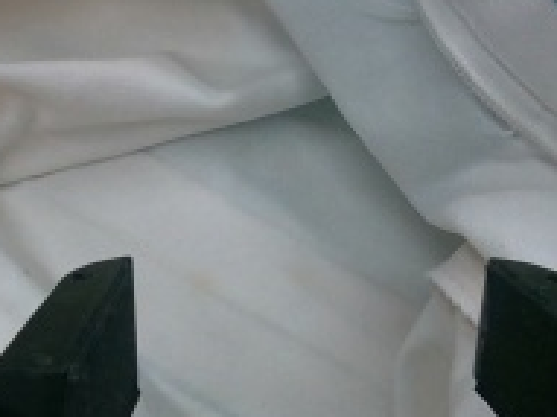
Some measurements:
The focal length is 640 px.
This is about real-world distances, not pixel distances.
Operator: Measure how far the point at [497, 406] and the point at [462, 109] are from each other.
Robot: around 10.2 centimetres
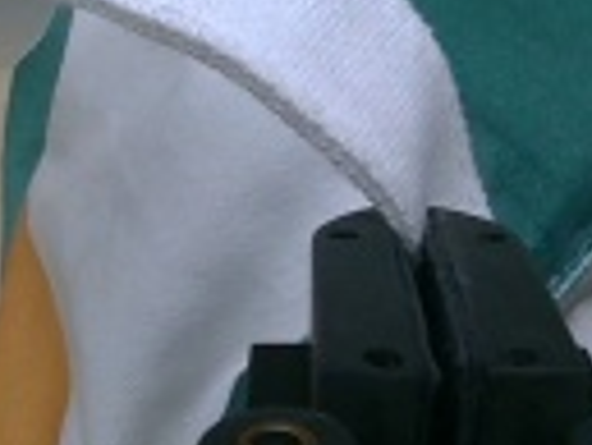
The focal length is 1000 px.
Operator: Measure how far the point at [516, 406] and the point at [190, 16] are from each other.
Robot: around 5.1 centimetres
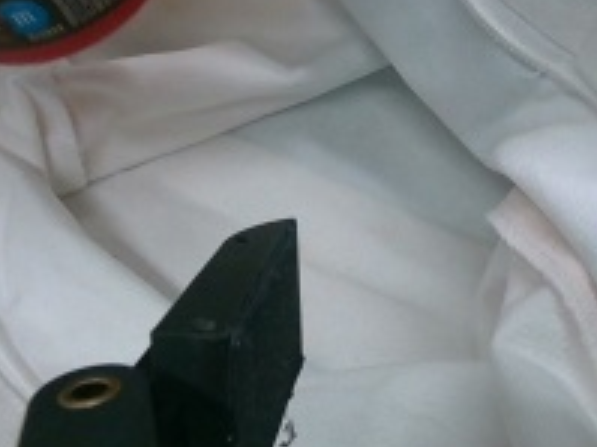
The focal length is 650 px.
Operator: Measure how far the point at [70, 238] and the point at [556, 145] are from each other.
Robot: around 15.3 centimetres
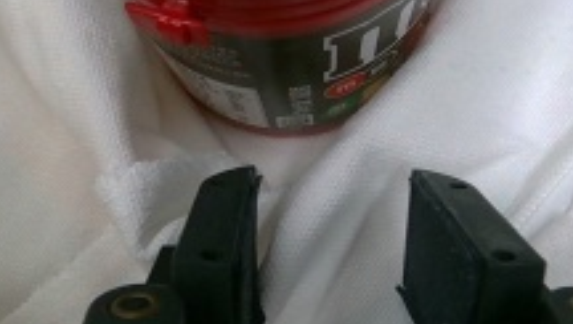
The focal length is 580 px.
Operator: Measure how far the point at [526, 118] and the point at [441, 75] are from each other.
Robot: around 2.1 centimetres
